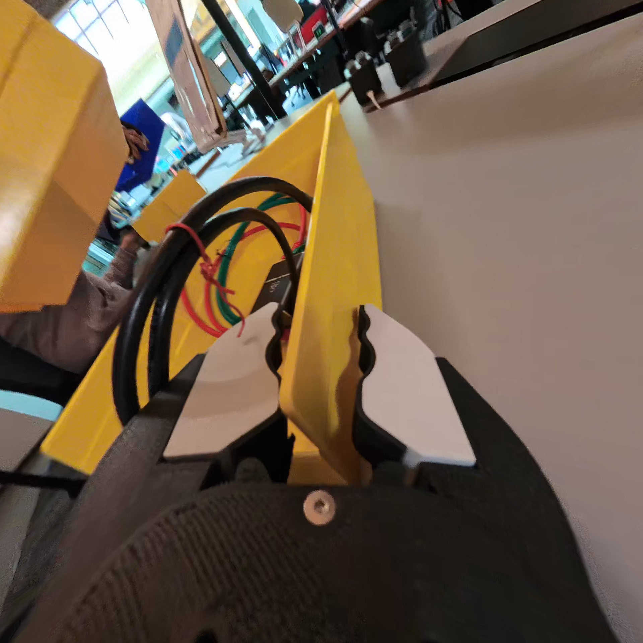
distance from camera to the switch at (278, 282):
12.0 inches
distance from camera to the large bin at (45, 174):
10.2 inches
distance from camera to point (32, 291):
11.4 inches
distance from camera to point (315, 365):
3.9 inches
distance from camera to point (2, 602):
69.9 inches
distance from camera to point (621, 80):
7.5 inches
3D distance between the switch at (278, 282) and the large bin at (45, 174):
9.6 inches
